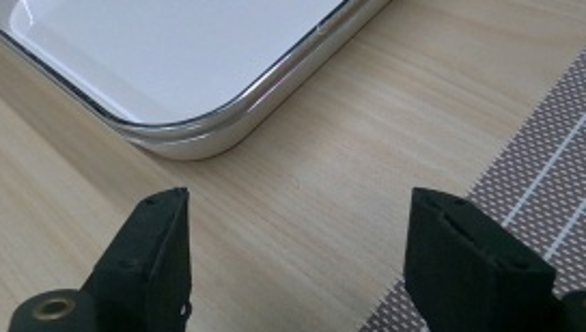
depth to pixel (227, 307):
12.4 centimetres
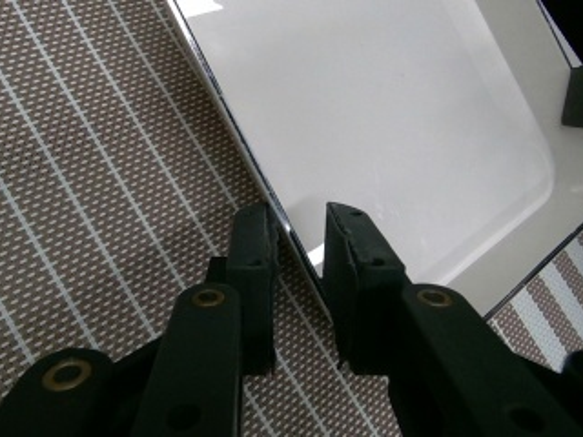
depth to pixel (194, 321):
6.3 centimetres
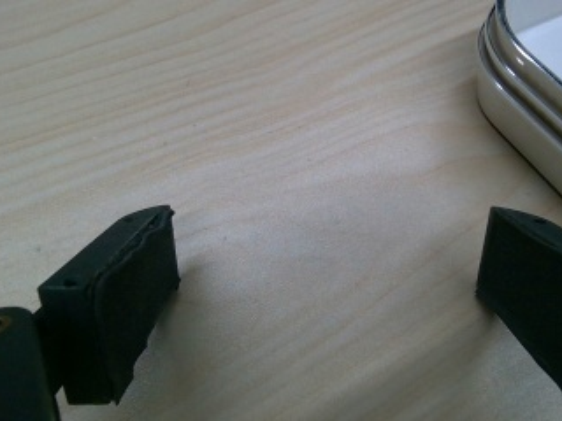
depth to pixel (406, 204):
11.2 centimetres
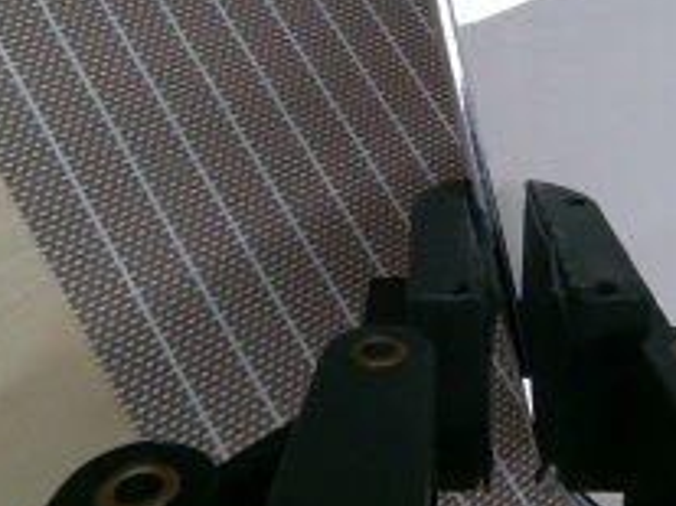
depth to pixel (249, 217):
17.2 centimetres
